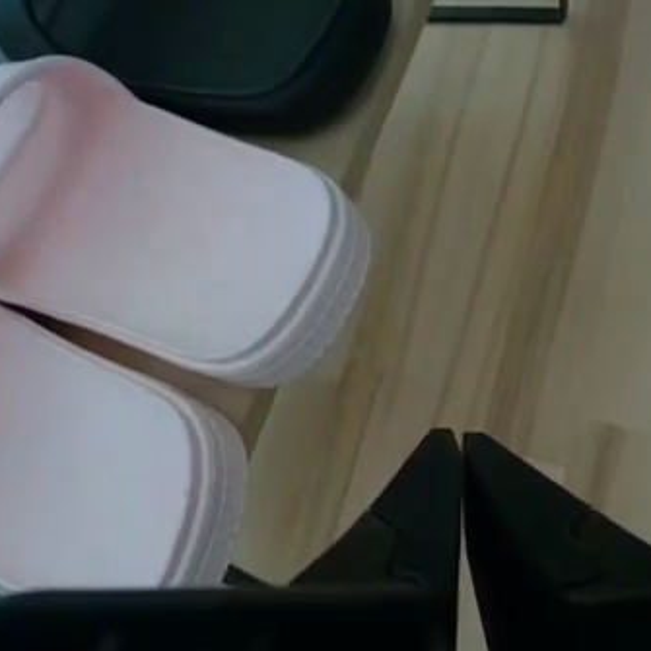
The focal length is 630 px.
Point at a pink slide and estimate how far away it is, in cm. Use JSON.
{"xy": [90, 210], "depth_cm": 24.0}
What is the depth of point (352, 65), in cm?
24.1
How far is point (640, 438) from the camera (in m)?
0.309
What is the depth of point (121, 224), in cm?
23.0
